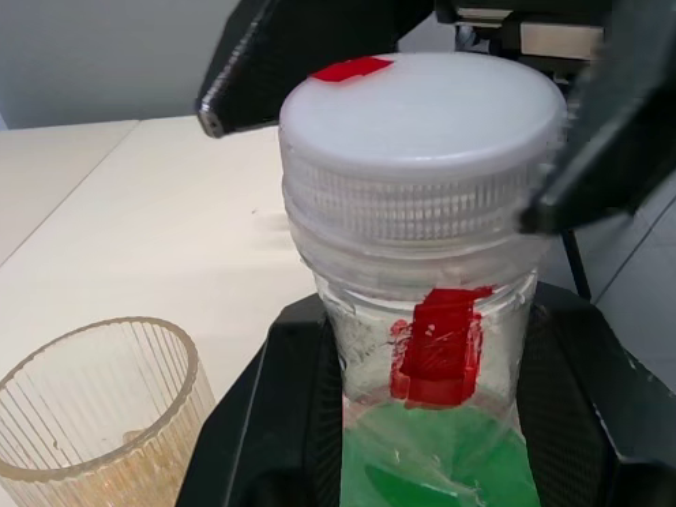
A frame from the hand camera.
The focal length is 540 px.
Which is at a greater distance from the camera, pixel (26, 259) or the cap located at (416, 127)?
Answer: pixel (26, 259)
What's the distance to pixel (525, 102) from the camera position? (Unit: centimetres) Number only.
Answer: 6.3
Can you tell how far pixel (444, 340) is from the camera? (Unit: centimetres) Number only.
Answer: 6.7
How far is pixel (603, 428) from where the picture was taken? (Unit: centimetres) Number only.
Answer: 5.6
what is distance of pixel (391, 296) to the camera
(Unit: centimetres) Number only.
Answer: 6.5
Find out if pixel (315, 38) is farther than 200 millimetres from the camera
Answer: Nope
